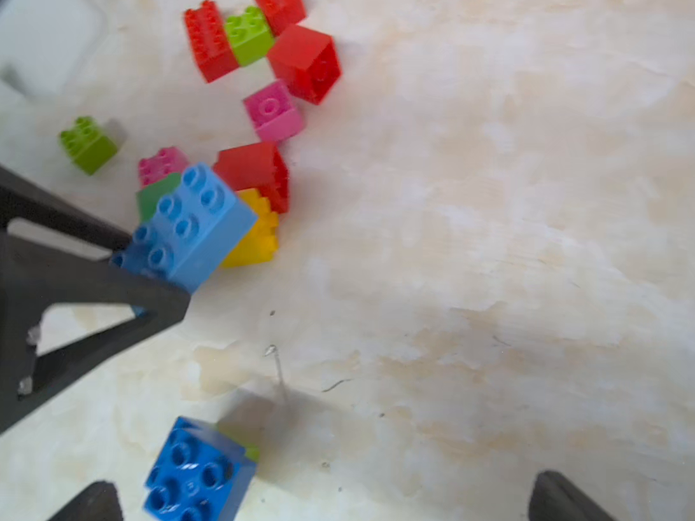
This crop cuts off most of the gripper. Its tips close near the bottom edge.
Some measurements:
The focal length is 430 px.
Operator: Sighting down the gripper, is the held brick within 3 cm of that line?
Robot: No
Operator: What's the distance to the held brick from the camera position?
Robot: 18.2 cm
